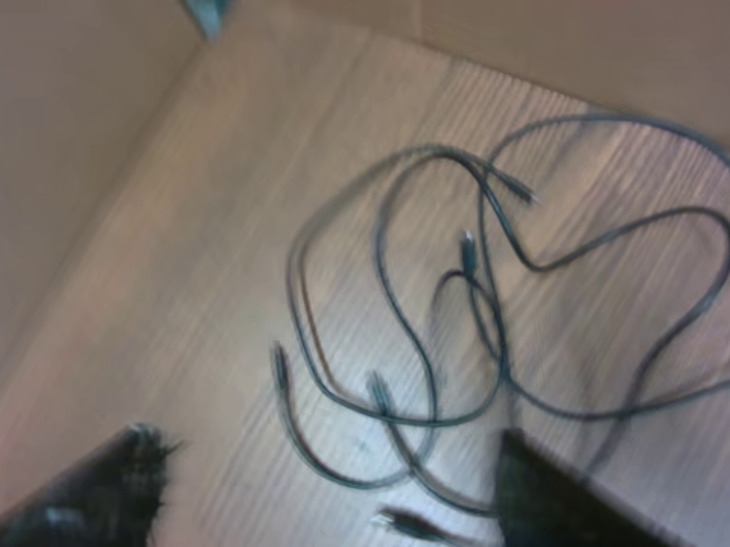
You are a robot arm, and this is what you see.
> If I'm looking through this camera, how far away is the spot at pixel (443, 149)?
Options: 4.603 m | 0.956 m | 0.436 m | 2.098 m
0.436 m
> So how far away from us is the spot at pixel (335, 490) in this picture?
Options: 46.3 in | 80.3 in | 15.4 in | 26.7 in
15.4 in
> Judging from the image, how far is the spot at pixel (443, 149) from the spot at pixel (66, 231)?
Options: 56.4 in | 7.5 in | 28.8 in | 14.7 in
14.7 in
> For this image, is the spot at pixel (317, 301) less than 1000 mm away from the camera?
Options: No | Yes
Yes
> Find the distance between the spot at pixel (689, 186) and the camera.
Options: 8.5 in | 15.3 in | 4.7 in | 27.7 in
15.3 in
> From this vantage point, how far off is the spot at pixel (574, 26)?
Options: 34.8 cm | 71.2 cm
34.8 cm
